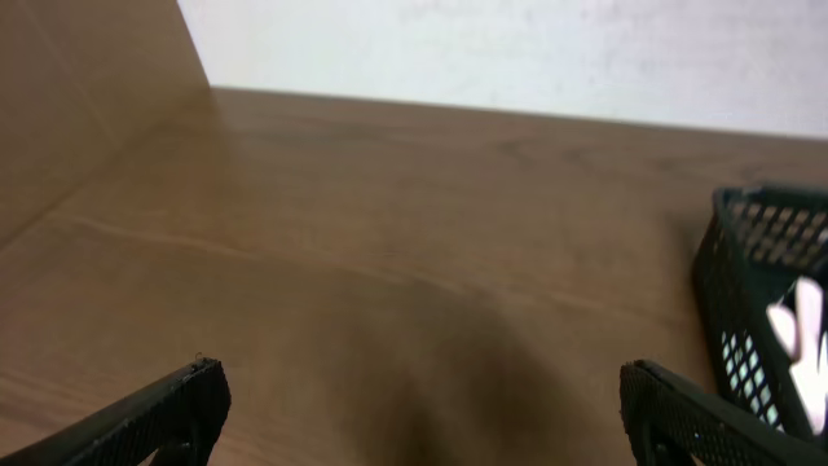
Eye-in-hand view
* **the basket near [763, 247] distance (gripper tips):** 42.4 centimeters
